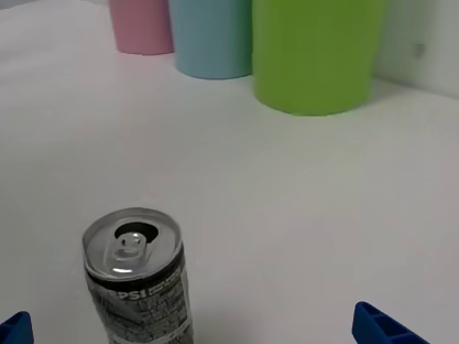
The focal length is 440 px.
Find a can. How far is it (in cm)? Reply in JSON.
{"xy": [137, 276], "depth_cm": 20.2}
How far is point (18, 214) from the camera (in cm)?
41.2
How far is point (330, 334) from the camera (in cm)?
28.6
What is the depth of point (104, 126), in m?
0.55
